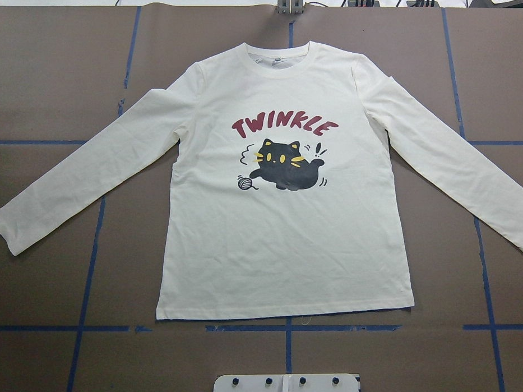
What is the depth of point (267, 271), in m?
0.794
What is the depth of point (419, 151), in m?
0.895
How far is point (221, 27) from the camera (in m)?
1.020
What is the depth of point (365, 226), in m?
0.829
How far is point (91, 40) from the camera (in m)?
0.994
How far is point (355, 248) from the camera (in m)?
0.813
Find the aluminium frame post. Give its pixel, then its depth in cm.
(290, 1), 99.3 cm
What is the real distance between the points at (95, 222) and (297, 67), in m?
0.584
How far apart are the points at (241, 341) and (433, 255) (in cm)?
42.3
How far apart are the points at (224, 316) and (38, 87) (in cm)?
70.8
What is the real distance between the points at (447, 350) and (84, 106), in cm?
95.5
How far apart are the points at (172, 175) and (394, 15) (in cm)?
70.1
